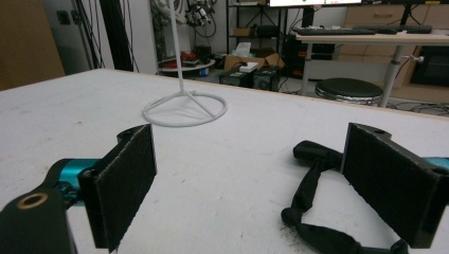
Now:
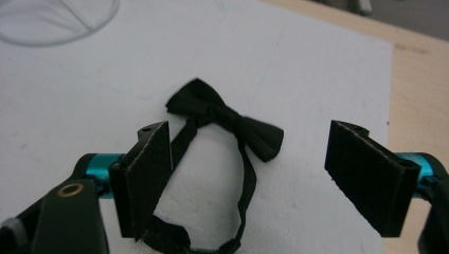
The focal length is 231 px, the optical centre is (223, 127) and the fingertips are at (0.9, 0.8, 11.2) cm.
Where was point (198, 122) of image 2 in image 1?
[320, 165]
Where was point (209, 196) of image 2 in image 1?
[352, 218]
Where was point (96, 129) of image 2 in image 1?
[235, 172]
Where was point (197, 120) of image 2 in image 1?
[320, 162]
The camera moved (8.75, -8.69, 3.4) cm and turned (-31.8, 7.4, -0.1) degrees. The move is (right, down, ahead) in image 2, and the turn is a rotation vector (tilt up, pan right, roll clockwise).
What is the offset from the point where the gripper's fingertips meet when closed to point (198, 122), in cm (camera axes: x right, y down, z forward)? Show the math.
Match in image 1: (320, 165)
Lens distortion: small
Corrected for the turn = (320, 165) rotated by (31.8, -7.4, 0.1) degrees = (291, 33)
Parallax in x = 291 - 198 = 93 px
Pixels from centre = 291 - 223 = 68 px
Depth = (focal length · move right - pixels from centre · move ahead) / parallax = (231 · 8.75 - 68 · 3.4) / 93 = (2021.25 - 231.2) / 93 = 1790.05 / 93 = 19.2 cm
Right of the camera = (x - centre x) · depth / focal length = (198 - 223) · 19.2 / 231 = -2.1 cm
Down from the camera = (y - centre y) · depth / focal length = (122 - 127) · 19.2 / 231 = -0.4 cm
From the fingertips = (right, down, depth) - fingertips = (-2.1, -0.4, 19.2) - (0.9, 0.8, 11.2) = (-3.0, -1.2, 8.0) cm
If I closed now, would that point be between the fingertips? no
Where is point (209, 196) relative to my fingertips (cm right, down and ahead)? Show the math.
Match in image 1: (352, 218)
Lens distortion: small
Corrected for the turn = (352, 218) rotated by (31.8, -7.4, 0.1) degrees = (309, 84)
Parallax in y = 84 - 196 = -112 px
Pixels from centre = 84 - 127 = -43 px
Depth = (focal length · move down - pixels from centre · move ahead) / parallax = (231 · (-8.69) - (-43) · 3.4) / (-112) = (-2007.39 - (-146.2)) / (-112) = -1861.19 / (-112) = 16.6 cm
Right of the camera = (x - centre x) · depth / focal length = (209 - 223) · 16.6 / 231 = -1.0 cm
Down from the camera = (y - centre y) · depth / focal length = (196 - 127) · 16.6 / 231 = 5.0 cm
From the fingertips = (right, down, depth) - fingertips = (-1.0, 5.0, 16.6) - (0.9, 0.8, 11.2) = (-1.9, 4.2, 5.4) cm
If I closed now, would that point be between the fingertips? no
